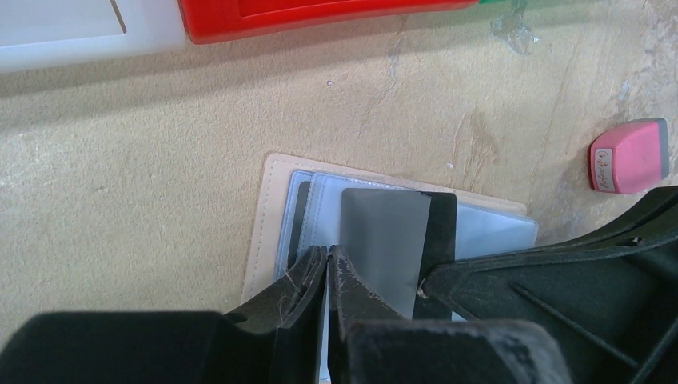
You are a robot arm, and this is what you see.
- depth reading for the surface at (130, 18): 9.2 cm
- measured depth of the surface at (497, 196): 20.4 cm
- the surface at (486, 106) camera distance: 19.3 cm
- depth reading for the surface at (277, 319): 7.2 cm
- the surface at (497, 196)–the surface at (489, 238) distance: 2.6 cm
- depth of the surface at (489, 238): 19.8 cm
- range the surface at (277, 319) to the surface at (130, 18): 8.9 cm
